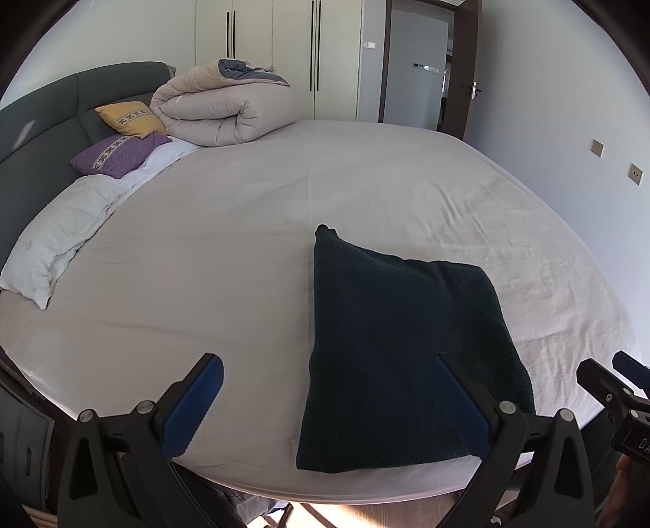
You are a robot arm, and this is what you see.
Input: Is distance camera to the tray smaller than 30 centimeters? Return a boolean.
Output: not in this picture
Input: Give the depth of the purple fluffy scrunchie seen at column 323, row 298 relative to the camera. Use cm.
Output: no purple fluffy scrunchie in this image
Input: Give a pixel on the dark green folded garment, and its distance along the optical axis in cm.
Output: column 406, row 345, 23.6 centimeters
Input: Find a rolled beige duvet. Give the pixel, then the depth in cm.
Output: column 228, row 110, 78.4 centimeters
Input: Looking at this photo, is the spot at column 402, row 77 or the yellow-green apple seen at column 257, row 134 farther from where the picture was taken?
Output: yellow-green apple not visible
